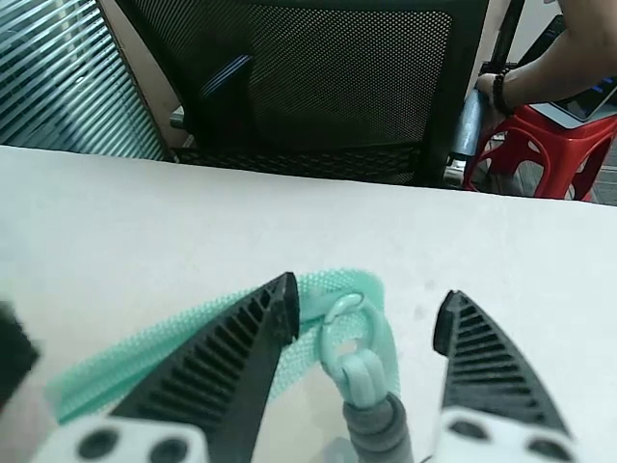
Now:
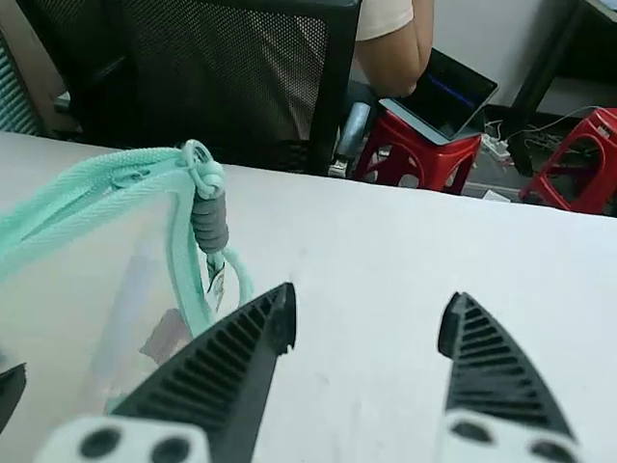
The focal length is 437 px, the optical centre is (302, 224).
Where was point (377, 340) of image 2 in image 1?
[566, 341]
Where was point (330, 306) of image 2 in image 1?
[502, 285]
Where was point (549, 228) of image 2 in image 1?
out of view
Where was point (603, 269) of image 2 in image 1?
out of view
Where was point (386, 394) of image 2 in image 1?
[573, 415]
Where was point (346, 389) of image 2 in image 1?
hidden
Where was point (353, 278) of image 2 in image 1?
[536, 248]
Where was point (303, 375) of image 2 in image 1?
hidden
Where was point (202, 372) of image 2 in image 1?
on the gripper
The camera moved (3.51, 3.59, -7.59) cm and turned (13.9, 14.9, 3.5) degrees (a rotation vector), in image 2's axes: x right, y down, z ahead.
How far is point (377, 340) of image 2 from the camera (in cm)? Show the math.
Same point in image 1: (566, 341)
Lens distortion: small
With the camera's turn undone = (566, 341) rotated by (-13.9, -14.9, -3.5) degrees = (454, 430)
Parallax in y = 430 − 340 = 90 px
Pixels from centre = 430 − 224 = 206 px
Depth = (focal length × move down − pixels from centre × move ahead) ÷ parallax = (437 × 3.59 − 206 × (-7.59)) ÷ 90 = (1568.83 − (-1563.54)) ÷ 90 = 3132.37 ÷ 90 = 34.8 cm
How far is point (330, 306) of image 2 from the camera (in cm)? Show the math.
Same point in image 1: (502, 285)
Lens distortion: small
With the camera's turn undone = (502, 285) rotated by (-13.9, -14.9, -3.5) degrees = (390, 381)
Parallax in y = 381 − 306 = 75 px
Pixels from centre = 381 − 224 = 157 px
Depth = (focal length × move down − pixels from centre × move ahead) ÷ parallax = (437 × 3.59 − 157 × (-7.59)) ÷ 75 = (1568.83 − (-1191.63)) ÷ 75 = 2760.46 ÷ 75 = 36.8 cm
